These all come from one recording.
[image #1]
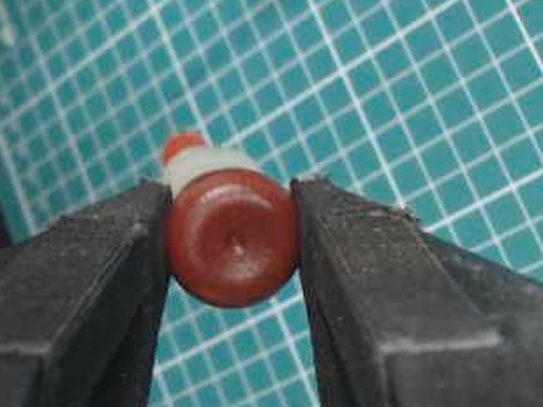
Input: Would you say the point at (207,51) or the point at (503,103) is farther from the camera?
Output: point at (207,51)
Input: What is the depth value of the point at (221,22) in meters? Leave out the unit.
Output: 0.327
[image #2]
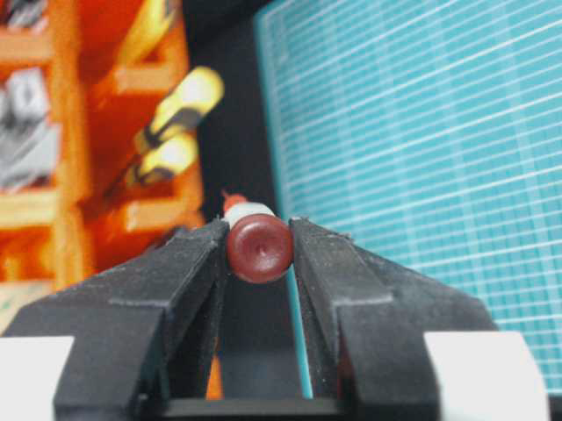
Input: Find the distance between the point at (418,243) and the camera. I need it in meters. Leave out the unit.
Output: 0.455
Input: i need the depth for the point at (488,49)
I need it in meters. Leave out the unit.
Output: 0.424
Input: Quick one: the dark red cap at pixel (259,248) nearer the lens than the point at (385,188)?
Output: Yes.
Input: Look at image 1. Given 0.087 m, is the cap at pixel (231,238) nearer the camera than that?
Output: No.
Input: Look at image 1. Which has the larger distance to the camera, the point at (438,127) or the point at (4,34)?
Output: point at (4,34)
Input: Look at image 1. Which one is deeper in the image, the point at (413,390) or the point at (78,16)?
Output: point at (78,16)
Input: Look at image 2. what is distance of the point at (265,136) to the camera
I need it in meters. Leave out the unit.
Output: 0.580
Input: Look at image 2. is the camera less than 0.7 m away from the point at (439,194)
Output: Yes.
